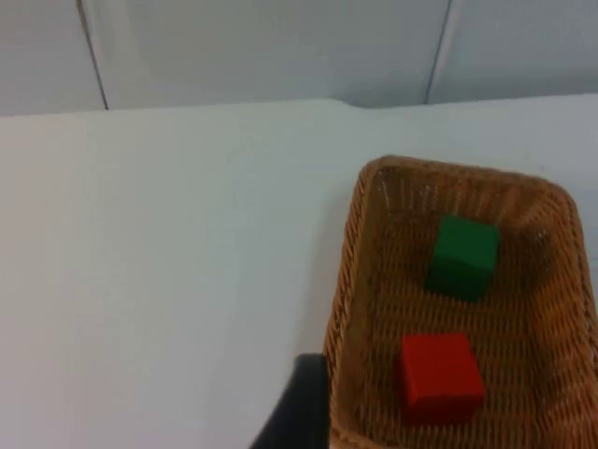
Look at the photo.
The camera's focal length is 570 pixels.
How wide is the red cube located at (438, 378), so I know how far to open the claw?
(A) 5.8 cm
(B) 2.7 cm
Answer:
(A)
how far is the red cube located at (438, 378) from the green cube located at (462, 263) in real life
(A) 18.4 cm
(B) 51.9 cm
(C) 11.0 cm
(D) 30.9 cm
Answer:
(C)
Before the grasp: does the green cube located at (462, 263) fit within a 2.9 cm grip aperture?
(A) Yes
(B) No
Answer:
(B)
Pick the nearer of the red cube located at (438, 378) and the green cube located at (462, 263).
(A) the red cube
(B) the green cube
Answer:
(A)
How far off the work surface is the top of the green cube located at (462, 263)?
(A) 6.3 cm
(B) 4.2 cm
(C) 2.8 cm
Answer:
(A)
